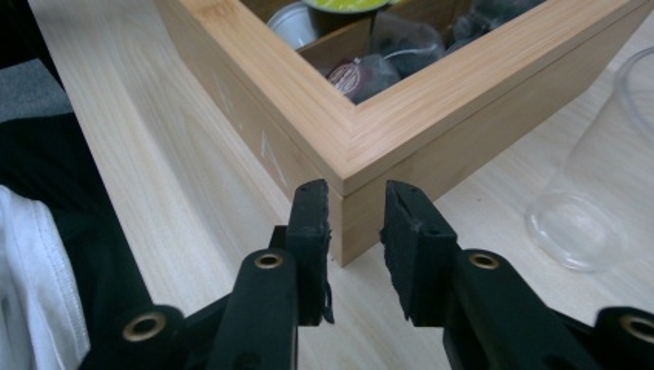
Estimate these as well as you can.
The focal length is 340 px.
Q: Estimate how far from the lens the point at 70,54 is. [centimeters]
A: 29 centimeters
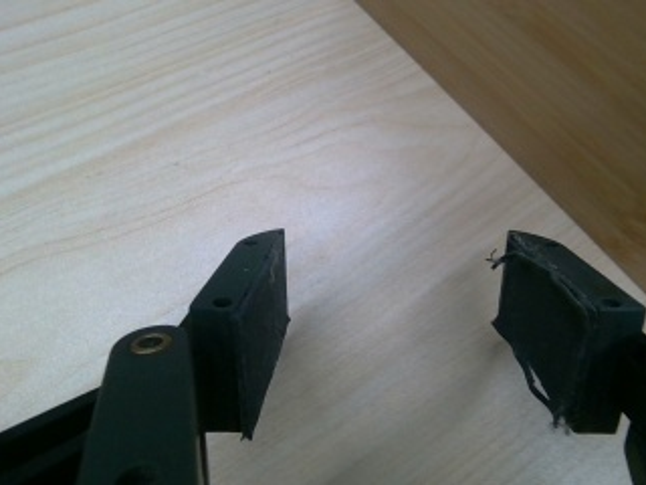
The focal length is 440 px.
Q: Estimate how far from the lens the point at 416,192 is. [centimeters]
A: 13 centimeters
